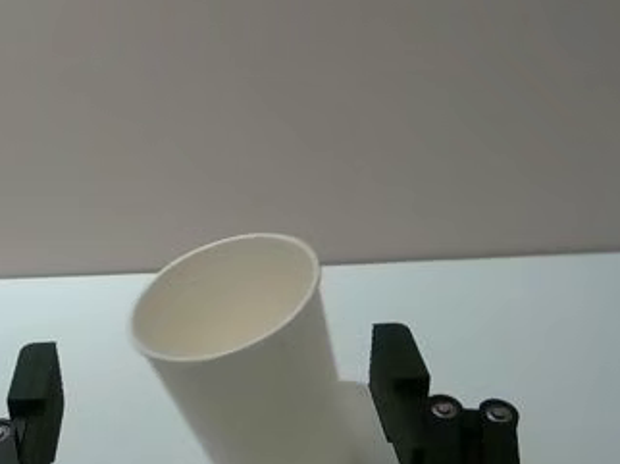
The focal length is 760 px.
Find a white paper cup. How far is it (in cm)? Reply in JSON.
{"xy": [230, 322], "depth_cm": 37.5}
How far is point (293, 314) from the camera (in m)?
0.30
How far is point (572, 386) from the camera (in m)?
0.36
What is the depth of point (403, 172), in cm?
46.3
